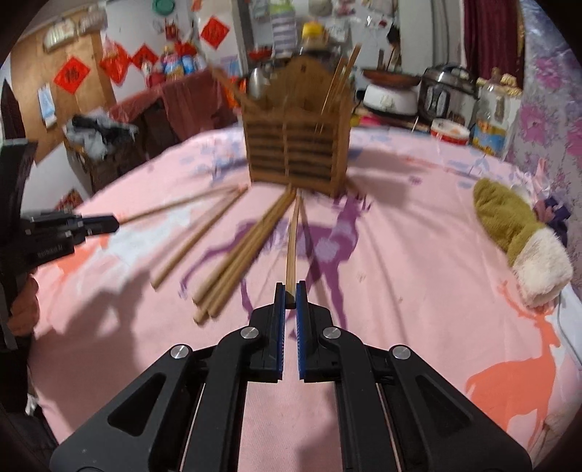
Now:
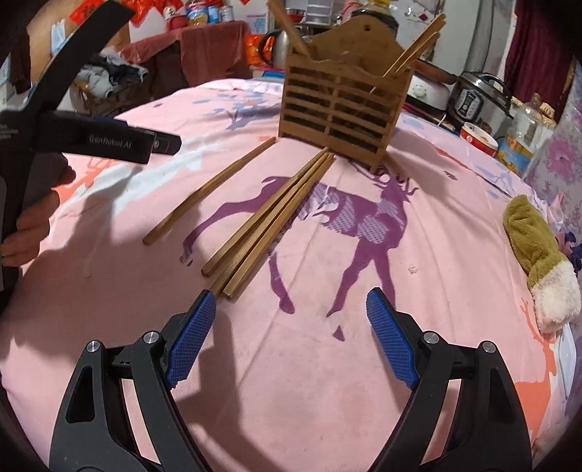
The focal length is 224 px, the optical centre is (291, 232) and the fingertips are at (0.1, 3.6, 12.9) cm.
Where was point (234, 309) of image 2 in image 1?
[217, 325]
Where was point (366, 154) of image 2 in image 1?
[323, 184]
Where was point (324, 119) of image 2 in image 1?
[282, 163]
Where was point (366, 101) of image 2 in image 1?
[313, 138]
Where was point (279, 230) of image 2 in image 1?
[248, 263]
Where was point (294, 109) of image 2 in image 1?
[257, 158]
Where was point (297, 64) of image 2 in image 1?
[250, 119]
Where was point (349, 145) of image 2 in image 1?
[307, 180]
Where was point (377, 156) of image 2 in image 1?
[332, 183]
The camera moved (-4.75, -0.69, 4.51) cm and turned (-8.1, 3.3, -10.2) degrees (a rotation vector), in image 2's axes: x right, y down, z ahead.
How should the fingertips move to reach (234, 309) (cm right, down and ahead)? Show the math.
Match in image 1: (217, 325)
Lens distortion: too large to triangulate
Depth: about 12.4 cm
Right of the camera: about -3.4 cm
Down from the camera: about 4.6 cm
Offset = (right, down, depth) - fingertips = (-3.4, 4.6, 12.4) - (0.1, 3.6, 12.9) = (-3.5, 1.0, -0.5) cm
Is that point where the fingertips would close? maybe
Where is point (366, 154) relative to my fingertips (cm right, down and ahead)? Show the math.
Match in image 1: (323, 184)
Lens distortion: too large to triangulate
Depth: about 24.2 cm
Right of the camera: about 8.8 cm
Down from the camera: about -9.1 cm
Offset = (right, down, depth) - fingertips = (8.8, -9.1, 24.2) - (0.1, 3.6, 12.9) = (8.7, -12.7, 11.3) cm
Is that point where the fingertips would close? no
